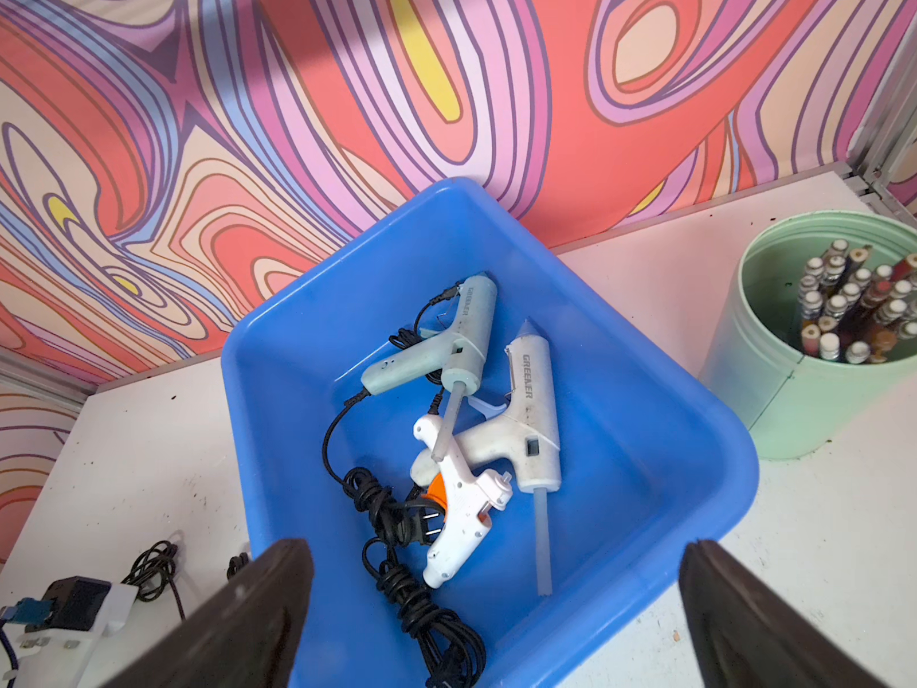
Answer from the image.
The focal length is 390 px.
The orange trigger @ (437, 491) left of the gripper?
Yep.
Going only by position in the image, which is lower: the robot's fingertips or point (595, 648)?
In the image, point (595, 648) appears lower than the robot's fingertips.
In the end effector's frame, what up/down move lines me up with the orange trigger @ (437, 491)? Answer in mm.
The TCP, moving up or down in the gripper's own frame to center on the orange trigger @ (437, 491), needs to go 181 mm down.
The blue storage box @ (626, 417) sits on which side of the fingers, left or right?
Pretty sure it's right.
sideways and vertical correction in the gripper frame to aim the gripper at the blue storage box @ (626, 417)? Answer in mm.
Move 107 mm to the right and 119 mm down.
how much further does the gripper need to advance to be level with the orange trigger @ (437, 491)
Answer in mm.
About 195 mm along the axis.
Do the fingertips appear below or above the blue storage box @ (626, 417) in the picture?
In the picture, the fingertips are below the blue storage box @ (626, 417).
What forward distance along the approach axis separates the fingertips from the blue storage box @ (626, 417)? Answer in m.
Roughly 0.215 m ahead of the tips.
